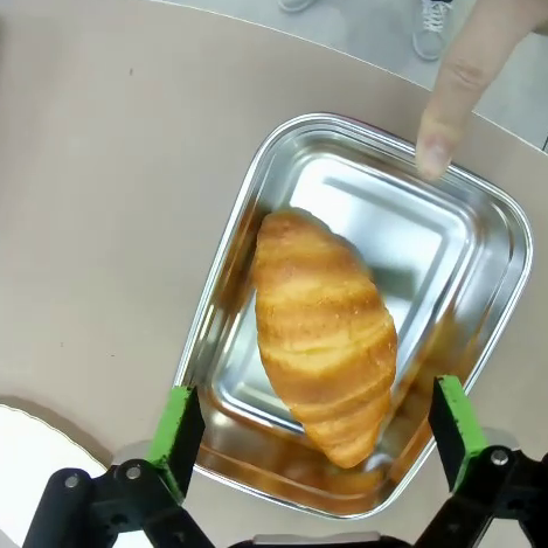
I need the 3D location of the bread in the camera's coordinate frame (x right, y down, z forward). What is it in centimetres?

(1.4, 2.2, 18.8)

